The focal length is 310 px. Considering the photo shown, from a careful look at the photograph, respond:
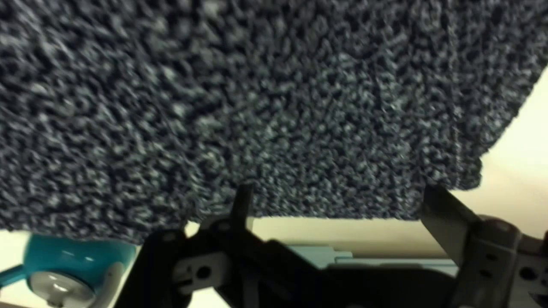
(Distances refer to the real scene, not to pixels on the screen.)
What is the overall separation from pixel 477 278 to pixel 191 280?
90mm

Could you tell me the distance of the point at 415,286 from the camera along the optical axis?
88 mm

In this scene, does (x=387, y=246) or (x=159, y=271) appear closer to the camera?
(x=159, y=271)

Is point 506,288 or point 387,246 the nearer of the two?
point 506,288

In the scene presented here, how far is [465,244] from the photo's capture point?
0.411ft

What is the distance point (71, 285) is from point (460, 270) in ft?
1.33

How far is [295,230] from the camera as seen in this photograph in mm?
413

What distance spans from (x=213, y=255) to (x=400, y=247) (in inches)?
15.42

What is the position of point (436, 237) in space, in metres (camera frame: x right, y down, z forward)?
(0.073, 0.038, 0.142)

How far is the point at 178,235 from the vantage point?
0.355ft

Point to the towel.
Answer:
(300, 107)

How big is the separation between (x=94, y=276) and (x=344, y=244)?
0.31 metres

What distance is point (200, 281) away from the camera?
11.6 centimetres

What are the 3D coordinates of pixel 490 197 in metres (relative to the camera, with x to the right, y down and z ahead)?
(0.260, 0.052, 0.379)

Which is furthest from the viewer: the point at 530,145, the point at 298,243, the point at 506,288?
the point at 298,243

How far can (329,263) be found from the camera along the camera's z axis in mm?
400

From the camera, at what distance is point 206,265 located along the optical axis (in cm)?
11.4

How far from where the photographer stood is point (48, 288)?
1.174 ft
